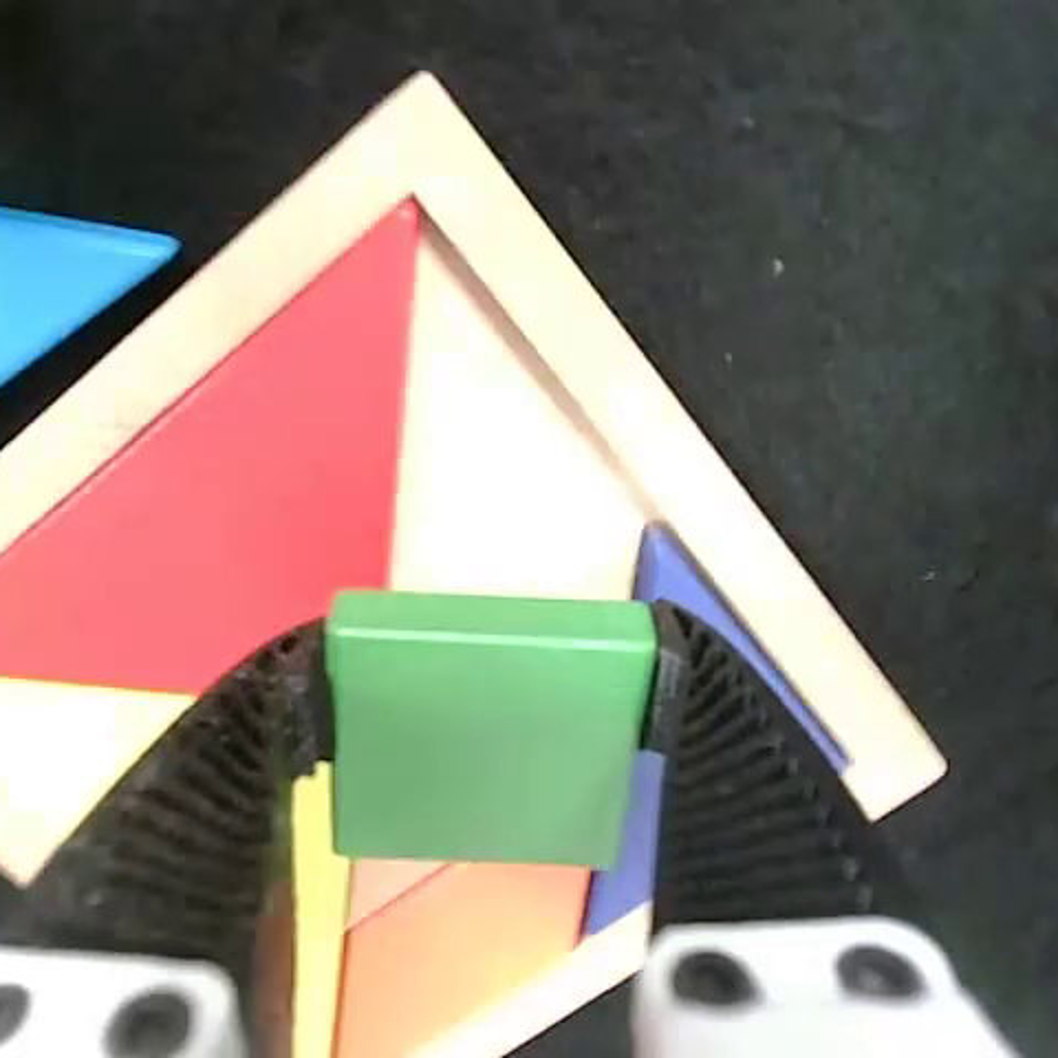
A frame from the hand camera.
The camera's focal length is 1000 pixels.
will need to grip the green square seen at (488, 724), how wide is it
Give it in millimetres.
Around 38 millimetres

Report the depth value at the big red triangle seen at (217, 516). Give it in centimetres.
Around 13.7 centimetres

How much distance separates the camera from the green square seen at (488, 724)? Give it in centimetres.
Around 12.3 centimetres

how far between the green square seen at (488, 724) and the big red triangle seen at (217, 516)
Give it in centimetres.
Around 4.7 centimetres

